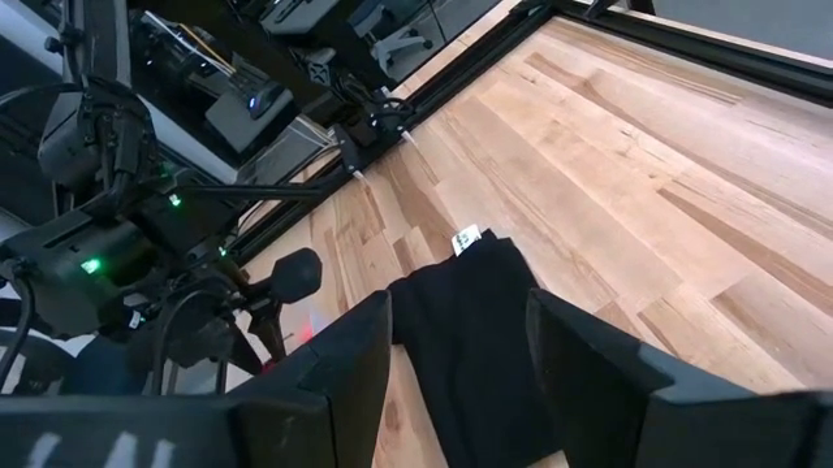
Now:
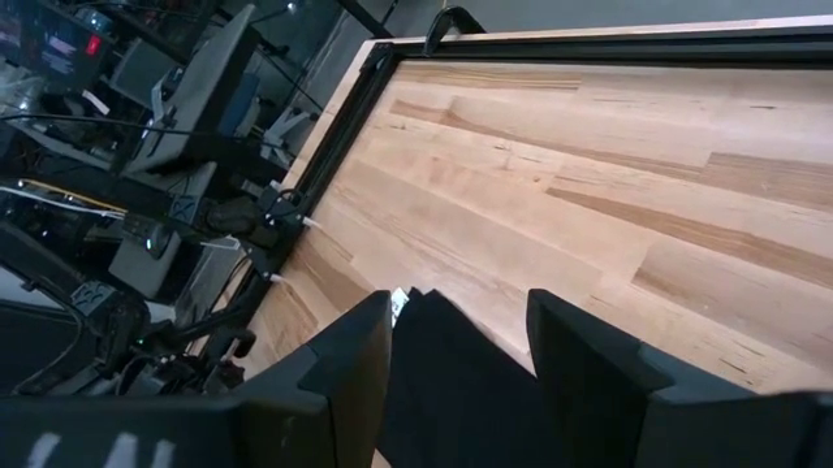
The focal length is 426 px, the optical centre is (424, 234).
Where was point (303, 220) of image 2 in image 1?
[403, 132]
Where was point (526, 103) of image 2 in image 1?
[672, 100]
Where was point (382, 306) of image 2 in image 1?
on the gripper
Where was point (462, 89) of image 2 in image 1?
[609, 64]
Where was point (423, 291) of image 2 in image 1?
[498, 236]
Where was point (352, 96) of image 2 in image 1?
[491, 34]
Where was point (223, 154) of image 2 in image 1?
[345, 44]
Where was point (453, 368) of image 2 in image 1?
[502, 310]
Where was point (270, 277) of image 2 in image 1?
[353, 171]
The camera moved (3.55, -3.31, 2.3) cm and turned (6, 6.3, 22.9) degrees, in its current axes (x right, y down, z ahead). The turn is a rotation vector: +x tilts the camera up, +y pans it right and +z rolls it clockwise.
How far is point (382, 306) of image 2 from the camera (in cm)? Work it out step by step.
Same point in image 1: it moves with the camera, so can't triangulate
Estimated depth ≈ 9.5 cm
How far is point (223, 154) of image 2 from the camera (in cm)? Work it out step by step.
Same point in image 1: (345, 44)
Lens distortion: small
Corrected for the turn = (345, 44) rotated by (-6, -6.3, -22.9) degrees = (240, 143)
Parallax in x = 240 - 223 = 17 px
Pixels from centre = 240 - 424 = -184 px
Depth = (focal length * move right - pixels from centre * move ahead) / parallax = (426 * 3.55 - (-184) * 2.3) / 17 = (1512.3 - (-423.2)) / 17 = 1935.5 / 17 = 113.9 cm
